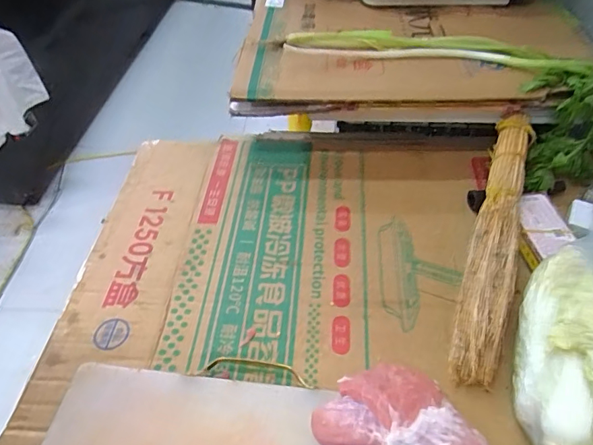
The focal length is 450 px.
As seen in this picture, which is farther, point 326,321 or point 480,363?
point 326,321

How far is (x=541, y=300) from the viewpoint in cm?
38.5

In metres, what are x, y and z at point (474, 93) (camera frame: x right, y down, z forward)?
(0.229, -0.165, 0.568)

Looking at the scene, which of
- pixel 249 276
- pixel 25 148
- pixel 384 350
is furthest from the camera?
pixel 25 148

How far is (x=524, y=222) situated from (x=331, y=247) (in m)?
0.23

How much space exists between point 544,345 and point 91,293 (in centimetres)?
44.6

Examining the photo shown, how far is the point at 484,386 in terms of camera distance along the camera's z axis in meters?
0.41

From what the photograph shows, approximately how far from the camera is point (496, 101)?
0.57 metres

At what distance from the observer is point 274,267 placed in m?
0.52

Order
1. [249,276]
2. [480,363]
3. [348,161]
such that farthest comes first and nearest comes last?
[348,161], [249,276], [480,363]

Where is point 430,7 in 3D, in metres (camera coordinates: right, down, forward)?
(0.242, -0.387, 0.803)

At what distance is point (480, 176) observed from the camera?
588mm

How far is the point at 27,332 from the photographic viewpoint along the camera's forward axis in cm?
137.0

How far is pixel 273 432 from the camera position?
15.02 inches

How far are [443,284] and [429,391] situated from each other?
161 mm

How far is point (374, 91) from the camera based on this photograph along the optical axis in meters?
0.57

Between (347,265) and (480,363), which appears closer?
(480,363)

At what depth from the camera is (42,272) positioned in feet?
4.96

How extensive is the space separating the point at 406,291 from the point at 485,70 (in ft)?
1.09

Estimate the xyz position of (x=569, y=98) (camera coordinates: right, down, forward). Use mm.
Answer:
(339, -154, 545)

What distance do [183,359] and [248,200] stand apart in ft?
0.72

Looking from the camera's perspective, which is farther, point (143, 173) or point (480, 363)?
point (143, 173)
